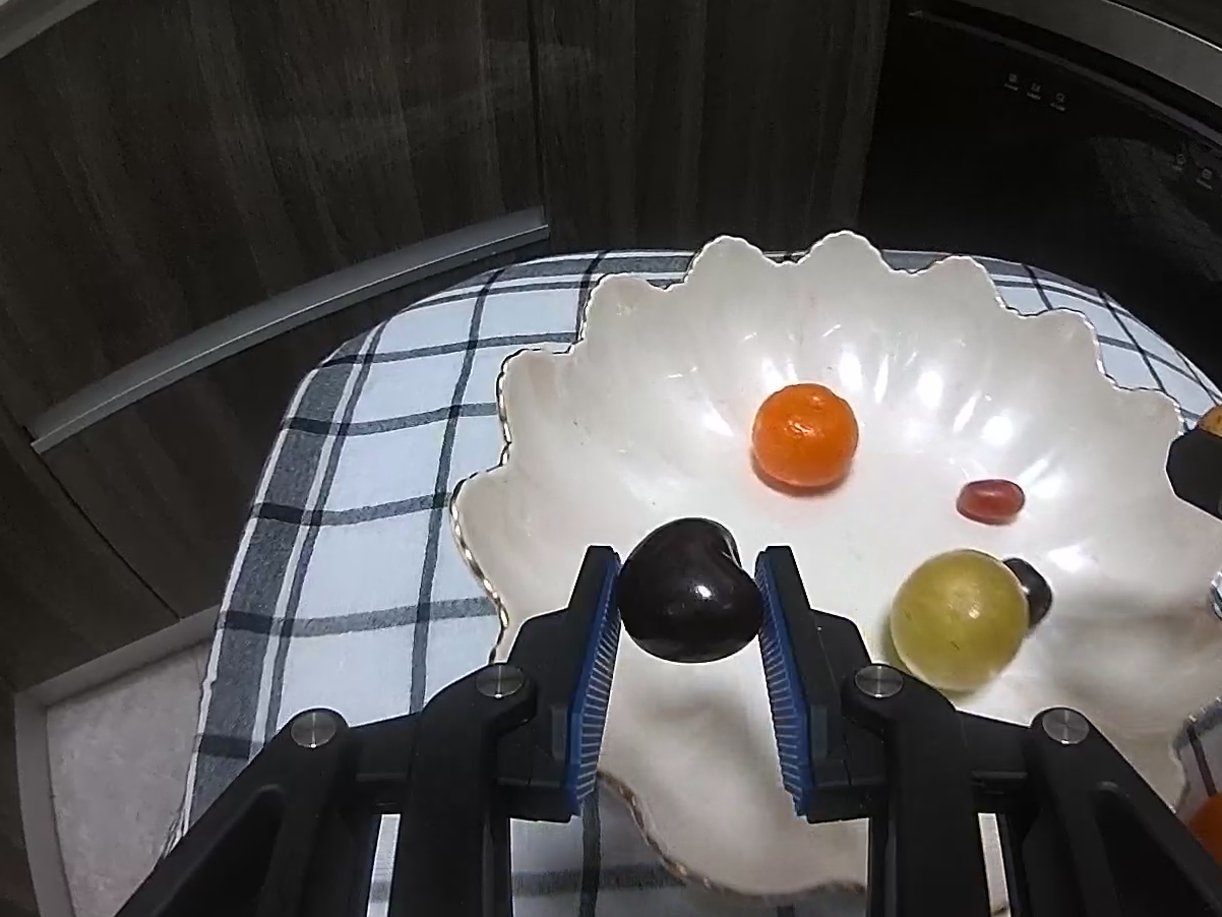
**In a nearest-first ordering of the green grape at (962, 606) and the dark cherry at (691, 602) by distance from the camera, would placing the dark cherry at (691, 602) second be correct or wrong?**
wrong

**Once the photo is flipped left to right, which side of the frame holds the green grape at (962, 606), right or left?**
left

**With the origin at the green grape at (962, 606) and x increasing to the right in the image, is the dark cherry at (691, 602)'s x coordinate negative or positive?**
negative

